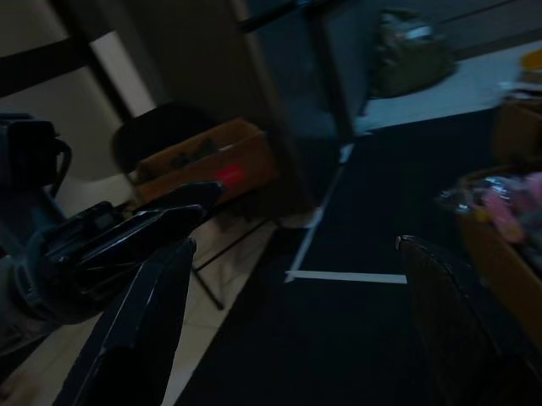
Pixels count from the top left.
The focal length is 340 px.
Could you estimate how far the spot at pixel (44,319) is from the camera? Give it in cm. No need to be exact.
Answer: ~19cm
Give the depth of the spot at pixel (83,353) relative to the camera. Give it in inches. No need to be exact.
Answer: ~3in
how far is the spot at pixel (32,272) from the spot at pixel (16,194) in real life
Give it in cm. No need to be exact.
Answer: ~7cm
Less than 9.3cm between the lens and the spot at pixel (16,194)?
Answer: No
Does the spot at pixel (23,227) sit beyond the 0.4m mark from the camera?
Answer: No
